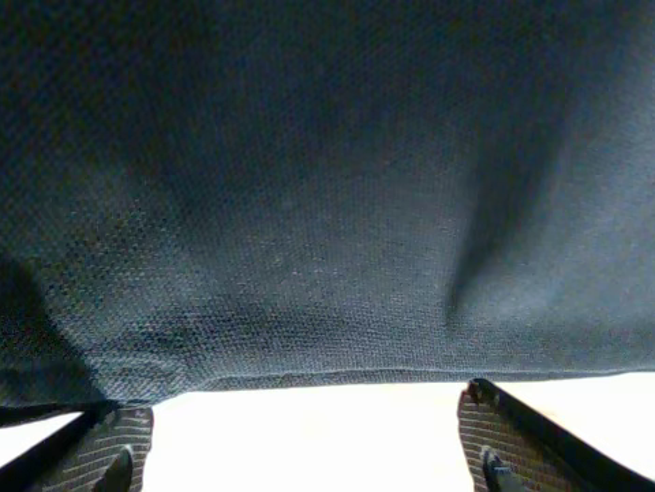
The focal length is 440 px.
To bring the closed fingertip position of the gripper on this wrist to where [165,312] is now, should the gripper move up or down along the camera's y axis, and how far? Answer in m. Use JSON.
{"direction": "up", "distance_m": 0.023}

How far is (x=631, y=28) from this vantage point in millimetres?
75

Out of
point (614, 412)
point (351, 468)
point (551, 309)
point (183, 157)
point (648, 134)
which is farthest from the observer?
point (614, 412)

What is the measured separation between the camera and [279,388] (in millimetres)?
97

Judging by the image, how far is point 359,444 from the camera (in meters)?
0.140

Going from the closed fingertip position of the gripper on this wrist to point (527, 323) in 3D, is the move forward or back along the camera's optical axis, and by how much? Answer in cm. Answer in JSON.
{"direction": "forward", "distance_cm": 2.6}

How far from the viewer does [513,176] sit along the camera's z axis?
0.285 feet

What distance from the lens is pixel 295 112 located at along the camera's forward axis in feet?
0.204

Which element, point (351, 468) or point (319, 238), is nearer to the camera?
point (319, 238)

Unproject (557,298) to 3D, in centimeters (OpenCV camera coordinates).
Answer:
(6.1, 1.4, 12.1)

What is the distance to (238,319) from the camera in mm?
82

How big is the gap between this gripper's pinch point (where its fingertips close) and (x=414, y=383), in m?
0.043

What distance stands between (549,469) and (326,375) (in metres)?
0.051

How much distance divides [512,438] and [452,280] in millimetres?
35

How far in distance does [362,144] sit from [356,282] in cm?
3.0

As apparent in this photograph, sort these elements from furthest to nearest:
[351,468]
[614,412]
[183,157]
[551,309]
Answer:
[614,412] → [351,468] → [551,309] → [183,157]

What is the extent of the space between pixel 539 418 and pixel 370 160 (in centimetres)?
5.0

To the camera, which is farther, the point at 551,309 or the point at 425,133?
the point at 551,309

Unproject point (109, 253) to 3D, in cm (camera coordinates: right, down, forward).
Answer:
(-3.2, 0.1, 6.3)

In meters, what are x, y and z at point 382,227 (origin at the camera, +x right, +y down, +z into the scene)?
(0.010, -0.003, 0.082)

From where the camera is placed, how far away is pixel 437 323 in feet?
0.346

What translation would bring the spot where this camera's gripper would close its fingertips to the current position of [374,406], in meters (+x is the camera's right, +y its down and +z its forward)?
(0.019, 0.012, 0.033)

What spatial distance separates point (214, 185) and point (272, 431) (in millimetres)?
79

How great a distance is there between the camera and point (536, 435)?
68 mm

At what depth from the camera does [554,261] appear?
0.110 meters

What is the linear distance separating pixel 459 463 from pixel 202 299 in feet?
0.495
